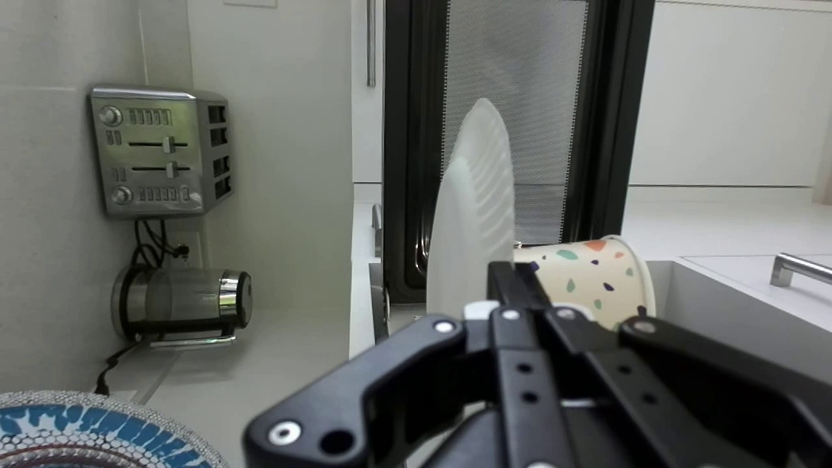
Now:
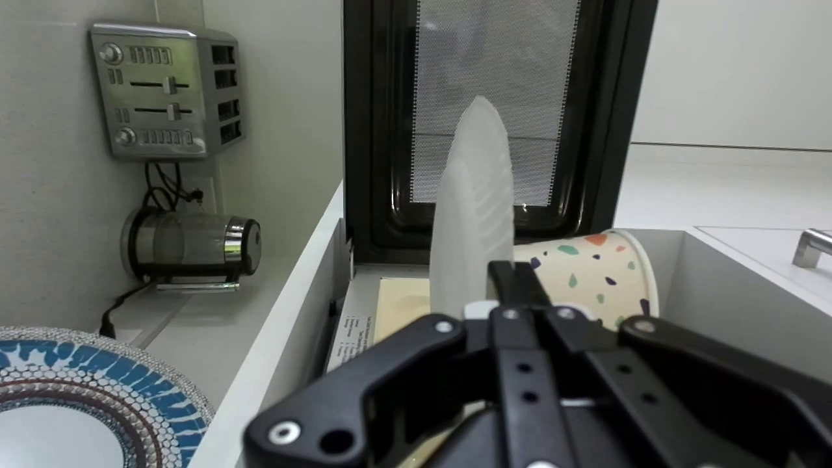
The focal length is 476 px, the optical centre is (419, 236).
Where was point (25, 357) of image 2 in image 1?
[35, 423]
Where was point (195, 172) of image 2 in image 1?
[181, 228]
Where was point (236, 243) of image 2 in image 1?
[231, 296]
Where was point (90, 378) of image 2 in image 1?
[102, 441]
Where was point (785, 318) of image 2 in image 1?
[773, 330]
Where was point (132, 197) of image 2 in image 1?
[122, 255]
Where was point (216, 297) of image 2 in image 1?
[208, 352]
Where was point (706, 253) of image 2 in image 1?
[695, 278]
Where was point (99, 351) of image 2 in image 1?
[108, 412]
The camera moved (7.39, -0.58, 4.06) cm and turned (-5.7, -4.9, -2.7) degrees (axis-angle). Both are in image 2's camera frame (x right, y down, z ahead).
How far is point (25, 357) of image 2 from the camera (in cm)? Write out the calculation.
Same point in image 1: (35, 423)
Lens distortion: small
Corrected for the turn = (35, 423) rotated by (5.7, 4.9, 2.7) degrees = (102, 345)
Parallax in x = 102 - 25 = 77 px
Pixels from centre = 102 - 419 = -317 px
Depth = (focal length × move right - pixels from centre × move ahead) / parallax = (476 × 7.39 - (-317) × 4.06) / 77 = (3517.64 - (-1287.02)) / 77 = 4804.66 / 77 = 62.4 cm
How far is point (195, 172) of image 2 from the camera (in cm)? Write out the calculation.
Same point in image 1: (181, 228)
Lens distortion: small
Corrected for the turn = (181, 228) rotated by (5.7, 4.9, 2.7) degrees = (230, 172)
Parallax in x = 230 - 195 = 35 px
Pixels from centre = 230 - 419 = -189 px
Depth = (focal length × move right - pixels from centre × move ahead) / parallax = (476 × 7.39 - (-189) × 4.06) / 35 = (3517.64 - (-767.34)) / 35 = 4284.98 / 35 = 122.4 cm
